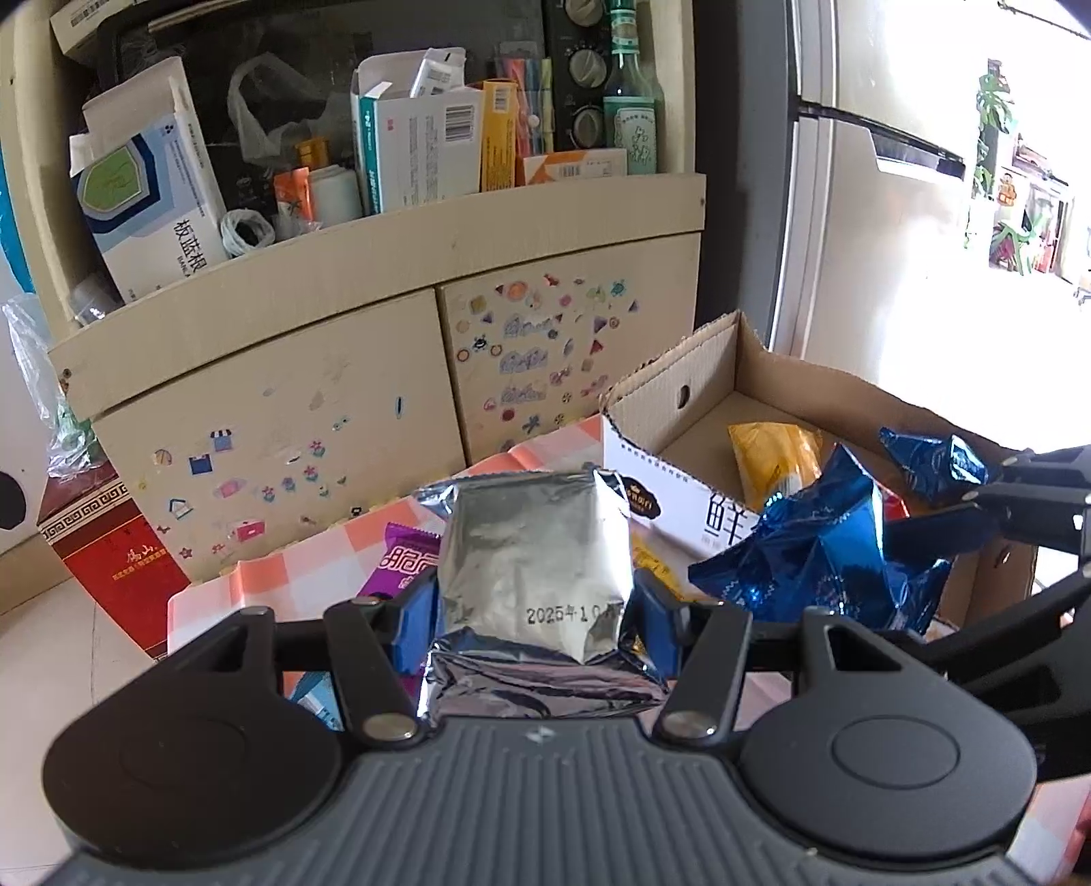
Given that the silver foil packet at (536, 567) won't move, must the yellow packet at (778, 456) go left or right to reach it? Left.
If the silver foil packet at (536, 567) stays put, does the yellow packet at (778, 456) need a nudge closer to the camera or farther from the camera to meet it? Closer.
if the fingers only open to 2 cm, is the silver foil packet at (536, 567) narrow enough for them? Nope.
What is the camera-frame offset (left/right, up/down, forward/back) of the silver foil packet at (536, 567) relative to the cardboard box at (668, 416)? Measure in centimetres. Left 9.8 cm, down 5.9 cm, back 24.0 cm.
